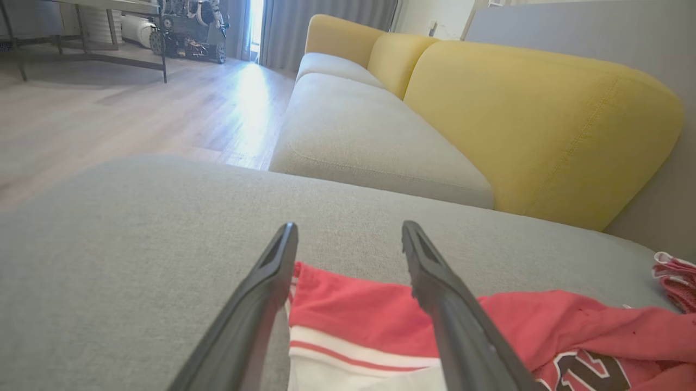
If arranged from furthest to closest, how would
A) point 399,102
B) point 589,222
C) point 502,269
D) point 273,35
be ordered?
1. point 273,35
2. point 399,102
3. point 589,222
4. point 502,269

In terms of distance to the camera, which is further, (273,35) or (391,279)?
(273,35)

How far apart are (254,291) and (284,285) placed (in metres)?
0.013

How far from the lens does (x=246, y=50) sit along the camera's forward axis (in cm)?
317.1

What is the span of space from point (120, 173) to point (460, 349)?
1.342ft

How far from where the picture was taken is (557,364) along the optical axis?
0.644 ft

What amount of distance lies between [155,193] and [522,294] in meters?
0.397

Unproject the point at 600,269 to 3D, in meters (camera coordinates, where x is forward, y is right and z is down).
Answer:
(0.368, 0.363, 0.090)

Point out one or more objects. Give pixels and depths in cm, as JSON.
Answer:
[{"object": "yellow backrest", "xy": [544, 120], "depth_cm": 61.9}, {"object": "wooden floor", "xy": [108, 109], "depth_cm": 125.2}]

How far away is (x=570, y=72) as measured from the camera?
1.945 feet

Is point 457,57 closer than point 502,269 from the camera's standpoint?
No

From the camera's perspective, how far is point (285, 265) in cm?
8.6

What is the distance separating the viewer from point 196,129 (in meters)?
1.318

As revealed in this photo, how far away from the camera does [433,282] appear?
78mm

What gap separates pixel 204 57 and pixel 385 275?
326.9 cm

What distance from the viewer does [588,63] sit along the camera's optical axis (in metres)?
0.579

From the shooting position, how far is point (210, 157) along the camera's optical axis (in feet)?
3.681

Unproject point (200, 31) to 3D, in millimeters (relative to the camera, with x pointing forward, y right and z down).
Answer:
(2594, -1480, -1769)
